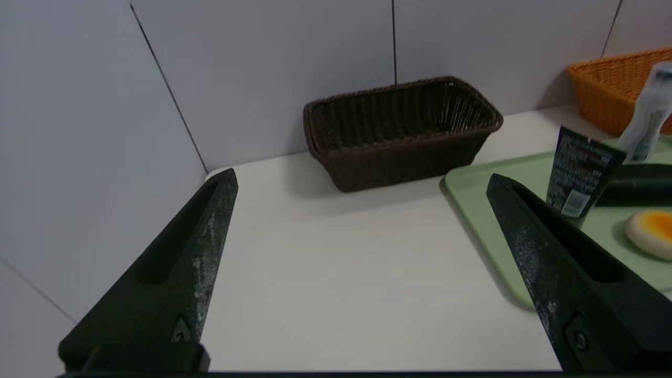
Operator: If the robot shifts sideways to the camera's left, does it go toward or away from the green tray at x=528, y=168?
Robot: Away from
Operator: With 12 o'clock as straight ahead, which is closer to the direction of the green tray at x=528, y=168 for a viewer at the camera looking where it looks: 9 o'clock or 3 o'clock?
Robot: 3 o'clock
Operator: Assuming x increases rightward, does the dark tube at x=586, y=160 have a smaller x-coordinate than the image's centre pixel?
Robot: No
